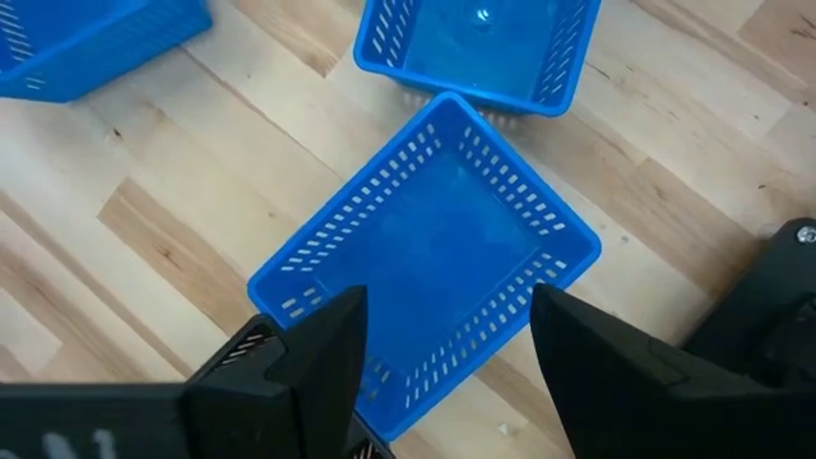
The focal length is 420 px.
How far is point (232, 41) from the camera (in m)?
0.284
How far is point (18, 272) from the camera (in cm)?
30.0
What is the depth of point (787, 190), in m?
0.248
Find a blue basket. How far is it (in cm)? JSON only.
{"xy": [427, 249], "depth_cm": 26.9}
